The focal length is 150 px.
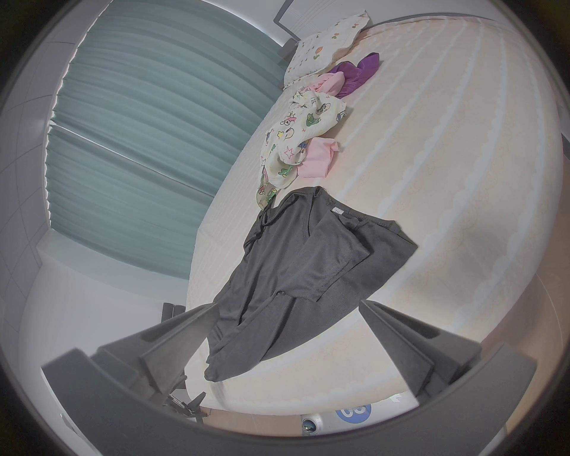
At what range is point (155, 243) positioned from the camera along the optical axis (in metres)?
1.73

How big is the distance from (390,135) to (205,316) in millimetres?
327

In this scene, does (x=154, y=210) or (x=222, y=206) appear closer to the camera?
(x=222, y=206)

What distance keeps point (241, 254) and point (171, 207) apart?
1.66m

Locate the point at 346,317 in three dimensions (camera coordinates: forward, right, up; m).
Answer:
(0.166, 0.076, -0.110)

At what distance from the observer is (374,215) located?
192 mm

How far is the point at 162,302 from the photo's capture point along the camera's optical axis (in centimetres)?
174.5

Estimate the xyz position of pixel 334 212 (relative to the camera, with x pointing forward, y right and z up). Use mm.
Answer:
(231, 76, 24)

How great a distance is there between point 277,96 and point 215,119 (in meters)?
0.65

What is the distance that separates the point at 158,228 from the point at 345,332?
2249 mm

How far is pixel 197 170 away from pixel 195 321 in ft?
5.71

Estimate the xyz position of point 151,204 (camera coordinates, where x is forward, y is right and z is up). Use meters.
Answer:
(1.431, -1.547, 0.278)

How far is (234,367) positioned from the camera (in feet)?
0.90

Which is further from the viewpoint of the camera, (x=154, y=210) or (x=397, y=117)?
(x=154, y=210)

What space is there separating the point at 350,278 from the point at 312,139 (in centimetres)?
27.1

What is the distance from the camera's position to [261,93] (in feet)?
3.86

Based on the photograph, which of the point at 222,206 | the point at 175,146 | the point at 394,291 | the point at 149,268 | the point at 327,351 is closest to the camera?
the point at 394,291

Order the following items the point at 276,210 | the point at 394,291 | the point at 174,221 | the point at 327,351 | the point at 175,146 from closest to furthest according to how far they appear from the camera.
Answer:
1. the point at 394,291
2. the point at 327,351
3. the point at 276,210
4. the point at 175,146
5. the point at 174,221

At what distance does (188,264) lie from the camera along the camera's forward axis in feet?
7.05

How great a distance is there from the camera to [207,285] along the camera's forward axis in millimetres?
625

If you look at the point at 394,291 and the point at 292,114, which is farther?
the point at 292,114

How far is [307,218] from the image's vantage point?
0.28 meters

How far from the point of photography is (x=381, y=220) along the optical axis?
180 mm
